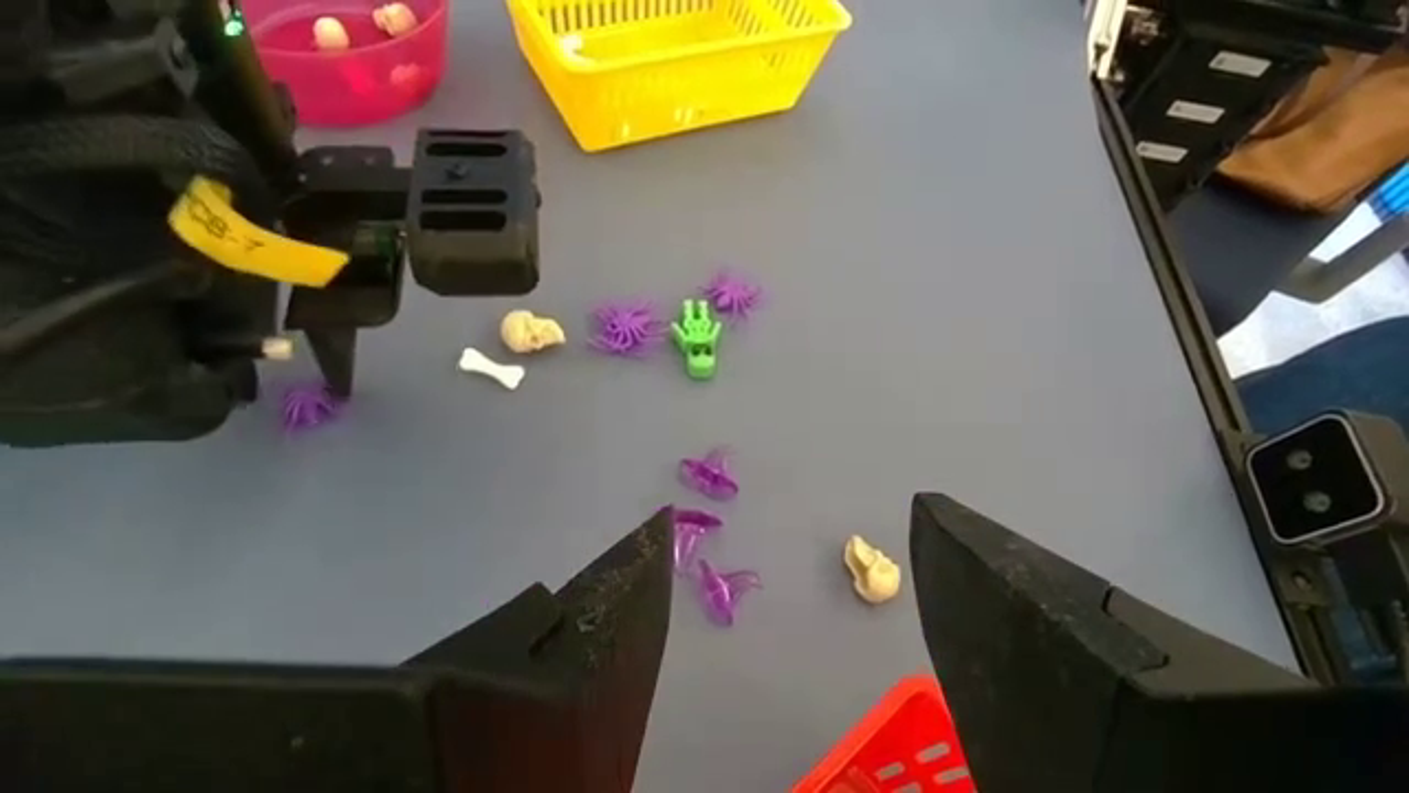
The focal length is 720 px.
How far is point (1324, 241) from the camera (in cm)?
104.6
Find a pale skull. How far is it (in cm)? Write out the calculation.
Pixel: (872, 571)
Edge pixels: (843, 546), (895, 598)
Apparent size = √((895 − 843)² + (598 − 546)²) = 74 px
Actual size ≈ 2.5 cm
Depth = focal length × actual size ÷ apparent size = 720 × 2.5 ÷ 74 = 24.3 cm
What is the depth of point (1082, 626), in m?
0.065
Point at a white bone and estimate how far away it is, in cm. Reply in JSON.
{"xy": [494, 368], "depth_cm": 27.6}
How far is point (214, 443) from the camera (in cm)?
24.6
